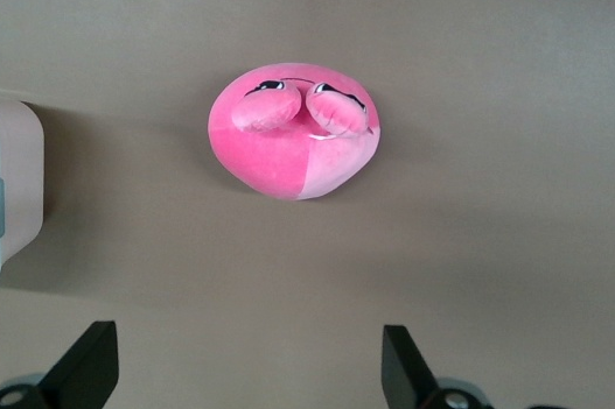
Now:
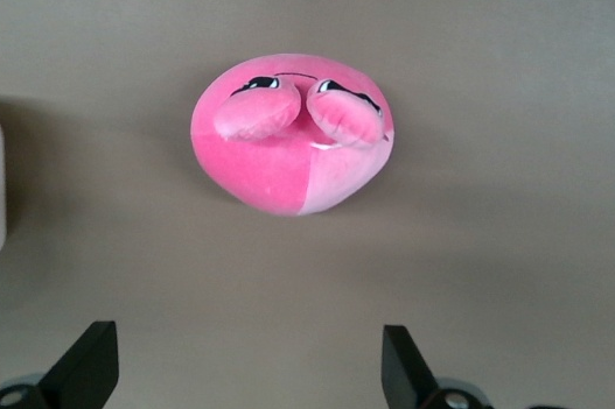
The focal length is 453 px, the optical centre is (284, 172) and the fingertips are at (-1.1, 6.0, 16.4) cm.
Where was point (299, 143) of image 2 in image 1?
[300, 134]
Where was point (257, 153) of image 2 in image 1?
[265, 143]
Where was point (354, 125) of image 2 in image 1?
[343, 118]
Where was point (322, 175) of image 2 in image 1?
[319, 161]
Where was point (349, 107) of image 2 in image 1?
[339, 104]
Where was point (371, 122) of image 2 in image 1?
[357, 116]
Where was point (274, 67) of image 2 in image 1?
[280, 73]
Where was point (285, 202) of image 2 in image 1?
[288, 184]
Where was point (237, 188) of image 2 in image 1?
[247, 174]
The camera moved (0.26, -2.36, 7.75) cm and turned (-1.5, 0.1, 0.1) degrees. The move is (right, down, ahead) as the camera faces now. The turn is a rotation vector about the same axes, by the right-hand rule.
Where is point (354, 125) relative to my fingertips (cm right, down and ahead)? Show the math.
Same point in image 1: (343, 118)
Lens distortion: small
Without the rotation = (343, 118) rotated by (1.5, -0.1, -0.1) degrees = (342, 106)
Shift in y = 106 - 125 = -19 px
Pixels from centre = 106 - 172 = -66 px
Depth = (focal length * move down - pixels from centre * move ahead) / shift = (453 * (-2.36) - (-66) * 7.75) / (-19) = (-1069.08 - (-511.5)) / (-19) = -557.58 / (-19) = 29.3 cm
Right of the camera = (x - centre x) * depth / focal length = (354 - 284) * 29.3 / 453 = 4.5 cm
Down from the camera = (y - centre y) * depth / focal length = (125 - 172) * 29.3 / 453 = -3.0 cm
From the fingertips = (right, down, depth) - fingertips = (4.5, -3.0, 29.3) - (-1.1, 6.0, 16.4) = (5.6, -9.0, 12.9) cm
Would closing now pinch that exact spot? no
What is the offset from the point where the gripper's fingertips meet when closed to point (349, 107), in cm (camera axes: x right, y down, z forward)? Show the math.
Same point in image 1: (339, 104)
Lens distortion: small
Without the rotation = (339, 104) rotated by (1.5, -0.1, -0.1) degrees = (338, 92)
Shift in y = 92 - 107 = -15 px
Pixels from centre = 92 - 172 = -80 px
Depth = (focal length * move down - pixels from centre * move ahead) / shift = (453 * (-2.36) - (-80) * 7.75) / (-15) = (-1069.08 - (-620)) / (-15) = -449.08 / (-15) = 29.9 cm
Right of the camera = (x - centre x) * depth / focal length = (349 - 284) * 29.9 / 453 = 4.3 cm
Down from the camera = (y - centre y) * depth / focal length = (107 - 172) * 29.9 / 453 = -4.3 cm
From the fingertips = (right, down, depth) - fingertips = (4.3, -4.3, 29.9) - (-1.1, 6.0, 16.4) = (5.4, -10.3, 13.5) cm
Would closing now pinch that exact spot? no
